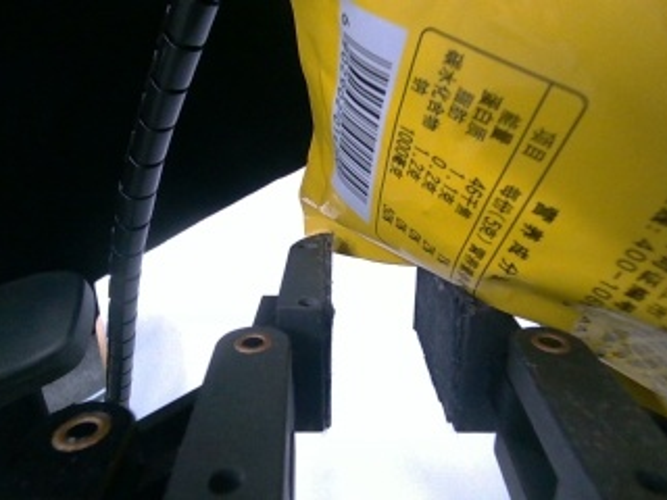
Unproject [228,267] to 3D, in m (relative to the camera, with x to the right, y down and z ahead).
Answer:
(-0.080, 0.013, 0.347)

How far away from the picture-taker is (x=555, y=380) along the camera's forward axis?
64 millimetres

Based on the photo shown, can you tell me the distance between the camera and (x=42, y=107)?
305 mm

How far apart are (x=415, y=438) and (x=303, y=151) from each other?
29.5 centimetres

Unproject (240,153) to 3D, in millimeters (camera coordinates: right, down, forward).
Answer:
(-84, -87, 410)

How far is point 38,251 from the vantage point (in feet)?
1.16

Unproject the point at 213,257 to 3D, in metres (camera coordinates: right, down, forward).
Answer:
(-0.095, 0.006, 0.363)

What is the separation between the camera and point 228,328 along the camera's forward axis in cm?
30.2

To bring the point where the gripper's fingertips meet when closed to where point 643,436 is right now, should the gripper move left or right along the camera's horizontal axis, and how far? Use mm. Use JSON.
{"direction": "right", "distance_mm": 27}

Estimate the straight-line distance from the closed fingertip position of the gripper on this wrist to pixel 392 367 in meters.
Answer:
0.14

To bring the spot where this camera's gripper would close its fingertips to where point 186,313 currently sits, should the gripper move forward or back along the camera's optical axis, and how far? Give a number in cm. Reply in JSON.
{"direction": "forward", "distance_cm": 21.3}

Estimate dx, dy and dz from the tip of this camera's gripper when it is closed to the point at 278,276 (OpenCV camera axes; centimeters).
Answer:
(-4.9, 1.2, 21.1)

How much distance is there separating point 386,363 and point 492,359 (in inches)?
6.72

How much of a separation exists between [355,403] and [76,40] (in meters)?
0.29

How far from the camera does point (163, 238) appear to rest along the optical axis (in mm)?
412

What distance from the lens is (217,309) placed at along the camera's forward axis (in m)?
0.32

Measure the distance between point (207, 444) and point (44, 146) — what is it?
1.108 feet

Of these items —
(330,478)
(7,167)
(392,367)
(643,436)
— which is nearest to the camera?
(643,436)

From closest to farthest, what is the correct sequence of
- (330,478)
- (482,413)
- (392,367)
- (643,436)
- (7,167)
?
1. (643,436)
2. (482,413)
3. (330,478)
4. (392,367)
5. (7,167)

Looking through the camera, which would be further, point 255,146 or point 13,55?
point 255,146

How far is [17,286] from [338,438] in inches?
8.82

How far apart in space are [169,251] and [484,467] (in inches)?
11.71

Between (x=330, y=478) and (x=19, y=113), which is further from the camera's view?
(x=19, y=113)

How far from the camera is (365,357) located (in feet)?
0.83

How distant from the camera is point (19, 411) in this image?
0.29 meters

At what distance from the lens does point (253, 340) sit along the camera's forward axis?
7.4 cm
